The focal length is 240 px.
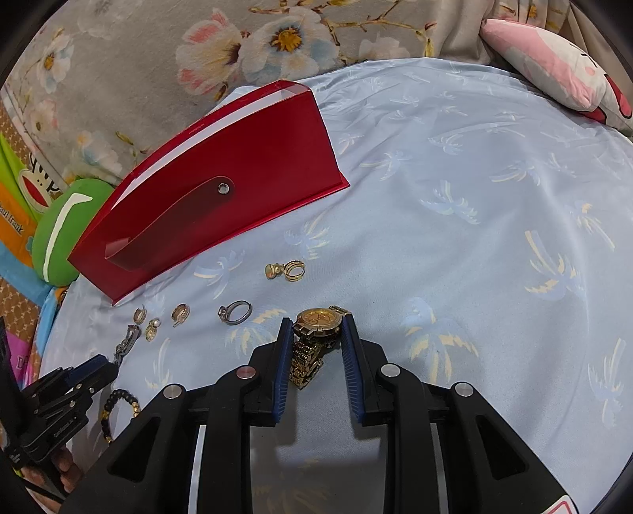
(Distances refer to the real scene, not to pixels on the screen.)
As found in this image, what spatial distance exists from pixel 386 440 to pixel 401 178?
0.184 metres

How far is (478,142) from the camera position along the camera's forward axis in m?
0.192

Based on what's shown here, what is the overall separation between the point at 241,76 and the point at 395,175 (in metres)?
0.483

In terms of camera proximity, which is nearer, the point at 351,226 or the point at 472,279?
the point at 472,279

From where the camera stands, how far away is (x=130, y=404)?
12.9 centimetres

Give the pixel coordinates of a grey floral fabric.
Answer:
[158, 59]

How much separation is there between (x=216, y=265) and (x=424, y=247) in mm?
161

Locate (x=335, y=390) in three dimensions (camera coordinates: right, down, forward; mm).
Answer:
(8, 59, 105)

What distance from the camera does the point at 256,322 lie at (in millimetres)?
145

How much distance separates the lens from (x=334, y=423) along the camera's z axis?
0.095 meters

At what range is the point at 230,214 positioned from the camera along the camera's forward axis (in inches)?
8.02

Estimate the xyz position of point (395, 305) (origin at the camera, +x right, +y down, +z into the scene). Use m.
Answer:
(0.040, 0.021, 0.123)

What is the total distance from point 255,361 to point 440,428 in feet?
0.232

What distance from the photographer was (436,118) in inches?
9.88

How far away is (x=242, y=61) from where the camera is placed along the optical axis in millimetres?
382

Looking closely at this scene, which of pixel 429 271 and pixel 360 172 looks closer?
pixel 429 271

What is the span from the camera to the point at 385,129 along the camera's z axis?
0.813 ft

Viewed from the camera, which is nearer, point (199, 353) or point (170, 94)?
point (199, 353)
